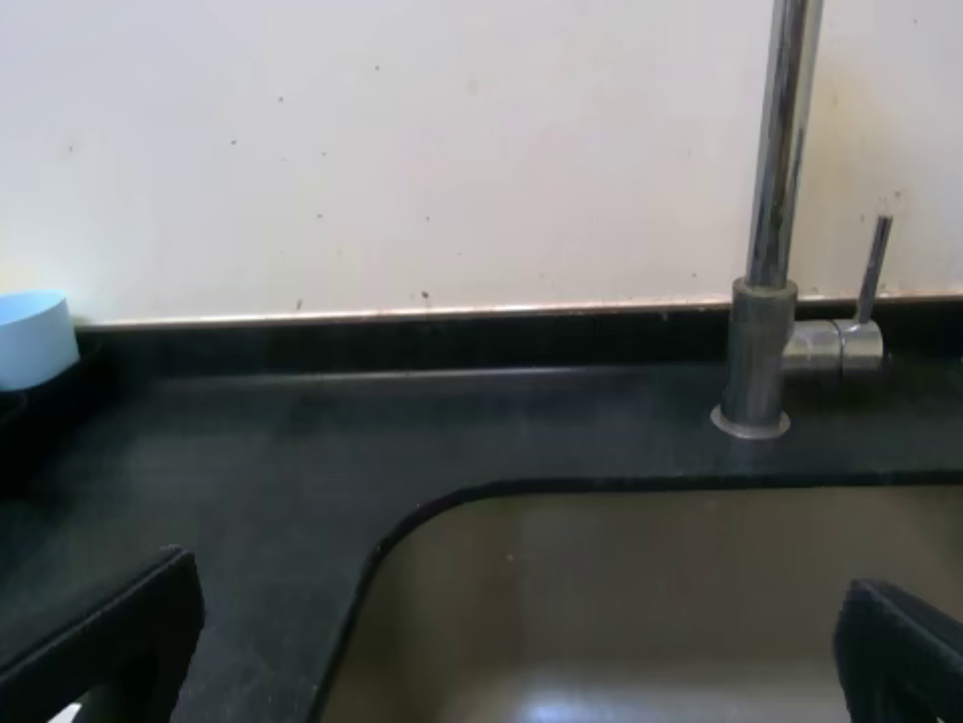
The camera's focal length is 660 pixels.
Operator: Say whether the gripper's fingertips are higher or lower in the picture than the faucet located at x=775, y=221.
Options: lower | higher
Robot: lower
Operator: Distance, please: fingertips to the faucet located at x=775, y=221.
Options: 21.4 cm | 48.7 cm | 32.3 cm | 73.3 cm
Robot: 32.3 cm
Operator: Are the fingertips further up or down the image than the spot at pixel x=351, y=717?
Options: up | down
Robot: up
